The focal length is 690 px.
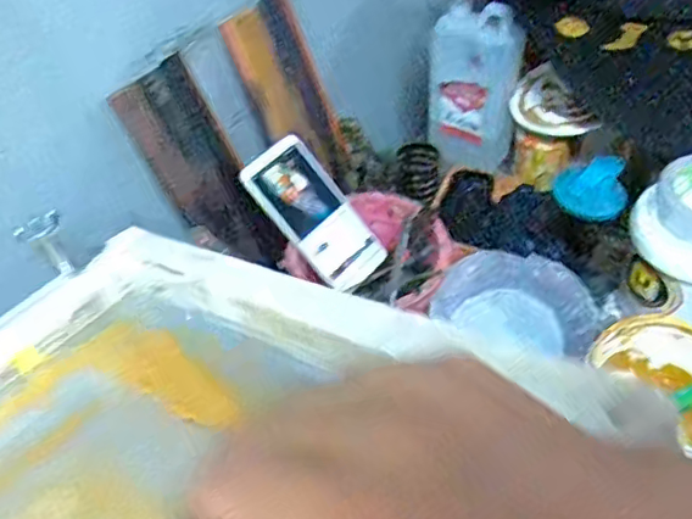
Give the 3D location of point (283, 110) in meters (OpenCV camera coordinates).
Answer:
(-0.068, -0.163, 0.754)

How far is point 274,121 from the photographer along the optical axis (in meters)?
0.75

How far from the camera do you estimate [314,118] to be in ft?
2.55

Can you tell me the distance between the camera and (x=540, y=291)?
73.1cm

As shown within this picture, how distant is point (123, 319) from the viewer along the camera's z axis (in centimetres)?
55.6

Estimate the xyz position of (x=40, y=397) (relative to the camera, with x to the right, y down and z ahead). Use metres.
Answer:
(-0.219, 0.099, 0.496)

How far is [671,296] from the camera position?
0.67 m

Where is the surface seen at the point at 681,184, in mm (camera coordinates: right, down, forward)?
(326, -73, 671)

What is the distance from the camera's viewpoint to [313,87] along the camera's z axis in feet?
2.56

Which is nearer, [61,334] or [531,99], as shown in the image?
[61,334]

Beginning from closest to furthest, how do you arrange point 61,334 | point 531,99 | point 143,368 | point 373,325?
point 373,325 < point 143,368 < point 61,334 < point 531,99

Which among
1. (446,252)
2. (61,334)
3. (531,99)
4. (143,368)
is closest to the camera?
(143,368)

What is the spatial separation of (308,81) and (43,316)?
0.39 metres

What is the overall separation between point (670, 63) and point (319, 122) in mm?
428

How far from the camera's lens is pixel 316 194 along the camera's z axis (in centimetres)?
68.2

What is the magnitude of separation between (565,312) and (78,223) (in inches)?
19.74

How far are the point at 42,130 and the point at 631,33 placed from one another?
0.68 meters

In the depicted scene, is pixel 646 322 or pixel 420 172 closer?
pixel 646 322

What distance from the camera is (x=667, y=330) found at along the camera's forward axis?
1.941 feet

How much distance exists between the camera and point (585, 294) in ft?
2.30

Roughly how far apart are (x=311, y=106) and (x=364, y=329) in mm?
465

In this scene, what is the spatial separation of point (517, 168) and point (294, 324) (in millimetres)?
543

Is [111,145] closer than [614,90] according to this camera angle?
Yes
